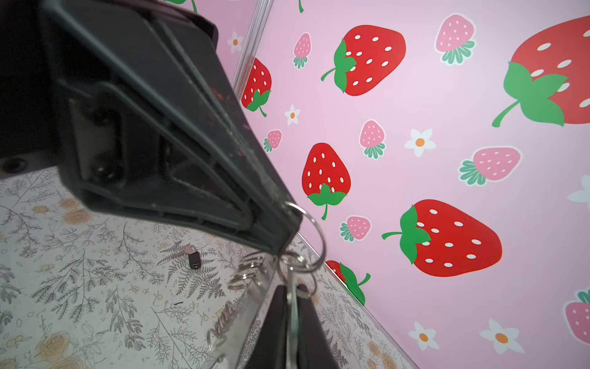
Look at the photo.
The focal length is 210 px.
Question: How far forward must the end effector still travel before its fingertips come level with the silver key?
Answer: 286 mm

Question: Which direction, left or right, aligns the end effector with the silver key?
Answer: Left

